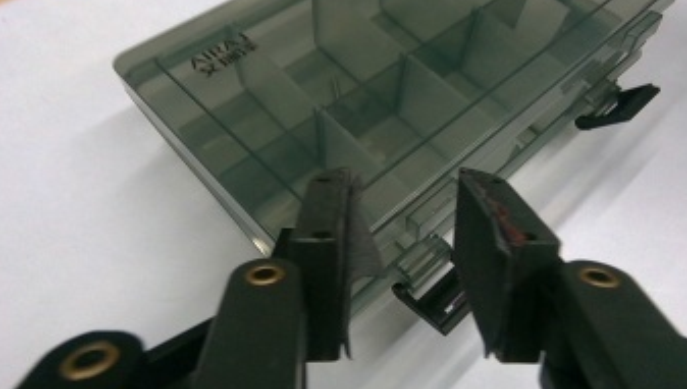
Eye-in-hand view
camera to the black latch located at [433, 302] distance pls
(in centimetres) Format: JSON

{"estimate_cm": 14.8}

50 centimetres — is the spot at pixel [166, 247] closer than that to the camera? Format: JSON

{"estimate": true}

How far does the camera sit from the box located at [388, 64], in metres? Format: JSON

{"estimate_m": 0.186}

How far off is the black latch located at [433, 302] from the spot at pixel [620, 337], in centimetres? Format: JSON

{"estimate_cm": 9.4}

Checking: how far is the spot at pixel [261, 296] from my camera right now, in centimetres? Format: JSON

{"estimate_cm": 6.8}

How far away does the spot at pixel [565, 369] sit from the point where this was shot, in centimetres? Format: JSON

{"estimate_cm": 6.7}

